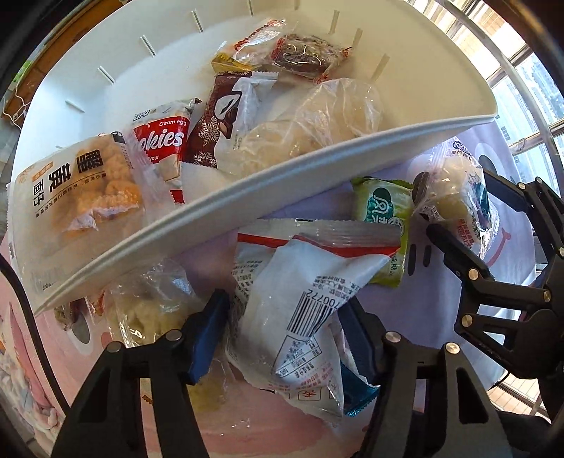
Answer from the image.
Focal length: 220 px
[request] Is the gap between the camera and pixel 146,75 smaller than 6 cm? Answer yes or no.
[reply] no
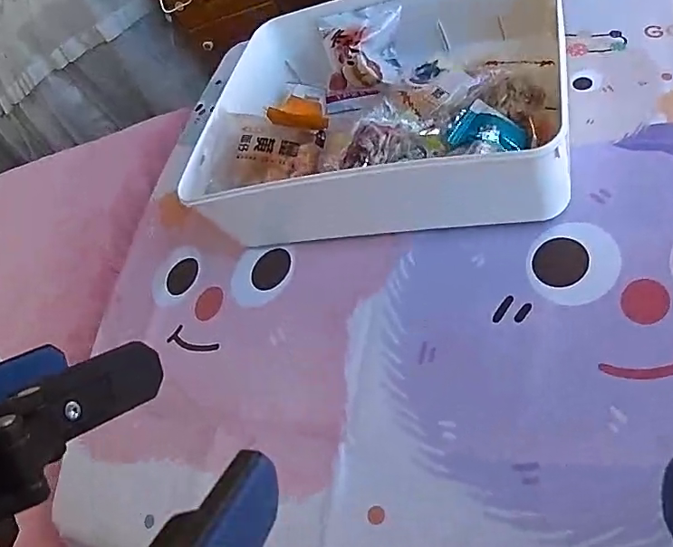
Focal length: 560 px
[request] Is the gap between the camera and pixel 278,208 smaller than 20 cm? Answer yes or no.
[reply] no
